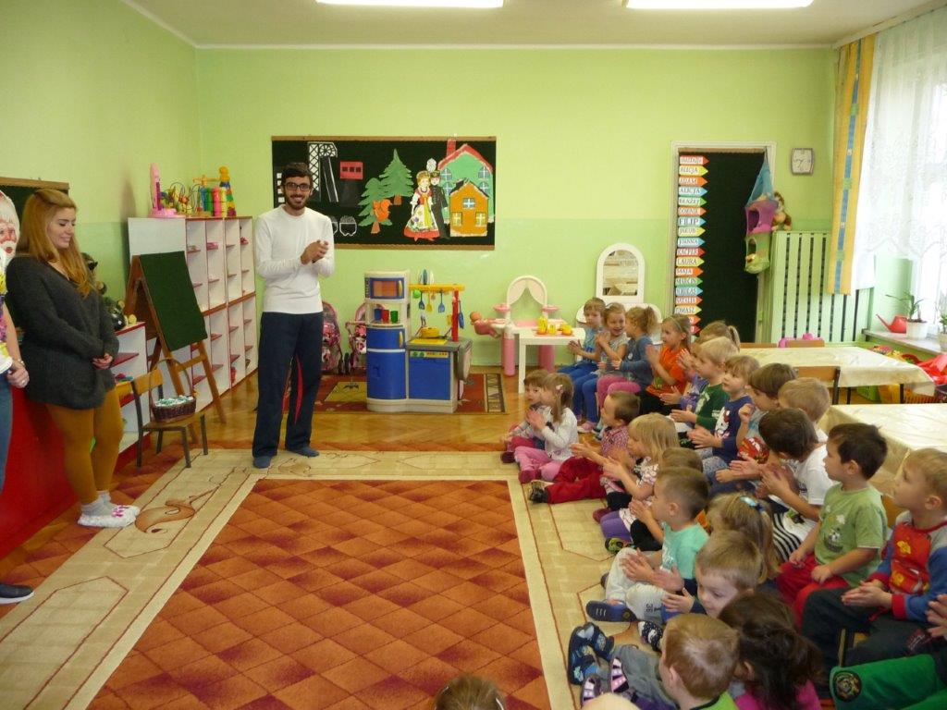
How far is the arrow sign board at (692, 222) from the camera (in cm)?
734.0
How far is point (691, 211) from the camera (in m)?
7.316
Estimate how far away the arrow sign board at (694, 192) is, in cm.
728.9
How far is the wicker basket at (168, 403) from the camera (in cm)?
465.6
